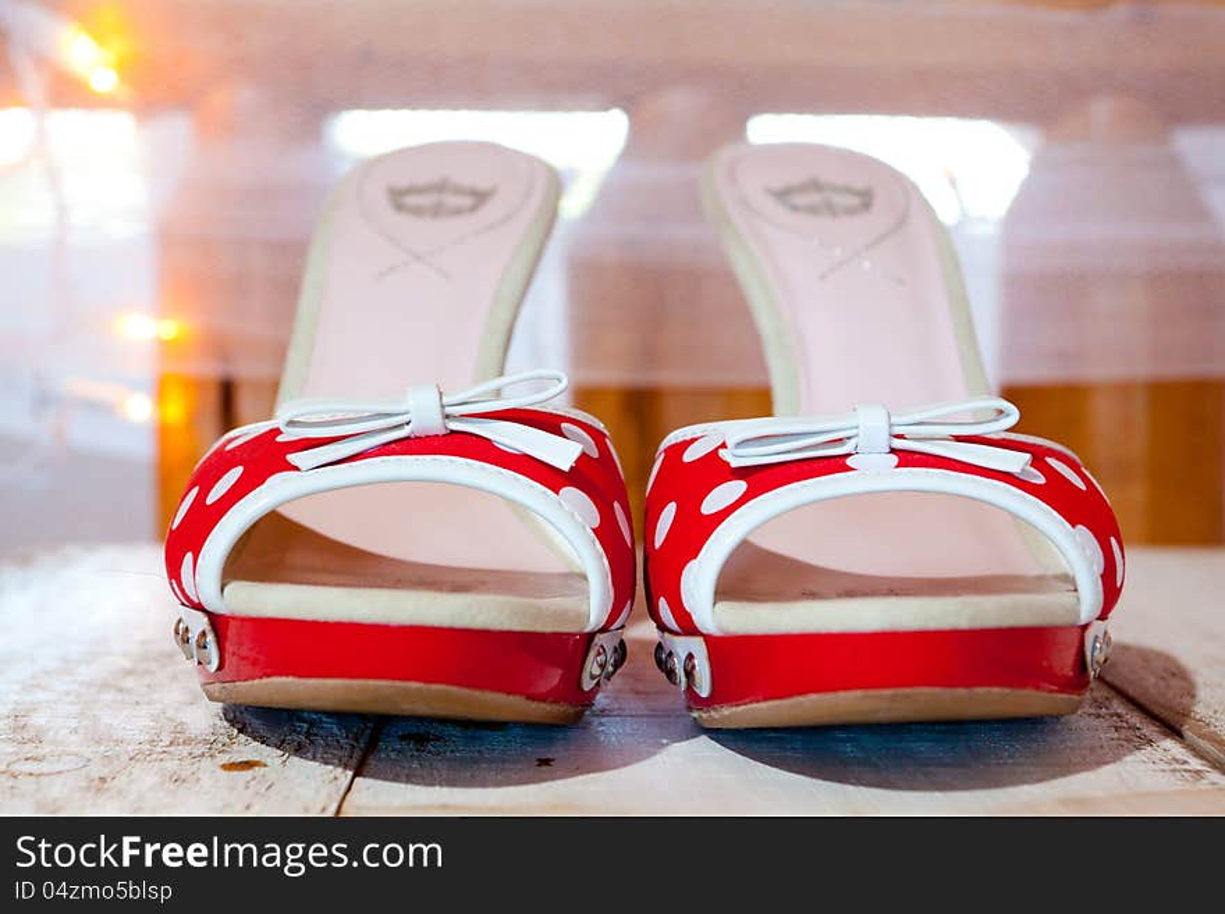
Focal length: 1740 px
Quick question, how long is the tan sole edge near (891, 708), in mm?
~75 millimeters
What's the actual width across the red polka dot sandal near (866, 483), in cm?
~8.9 centimeters
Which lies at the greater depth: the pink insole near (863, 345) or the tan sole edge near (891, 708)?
the pink insole
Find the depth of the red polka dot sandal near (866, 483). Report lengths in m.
~0.347 meters
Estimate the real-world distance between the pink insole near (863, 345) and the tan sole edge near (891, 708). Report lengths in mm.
~154 millimeters
